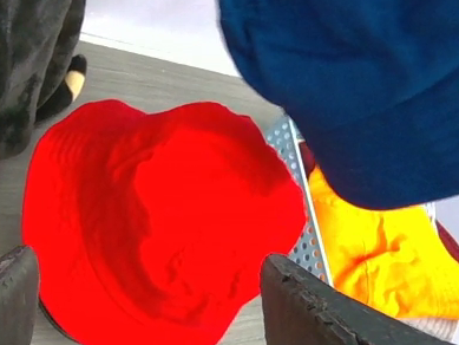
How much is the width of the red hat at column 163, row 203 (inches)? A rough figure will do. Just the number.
8
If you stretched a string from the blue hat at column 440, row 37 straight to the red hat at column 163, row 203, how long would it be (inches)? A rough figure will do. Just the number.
7
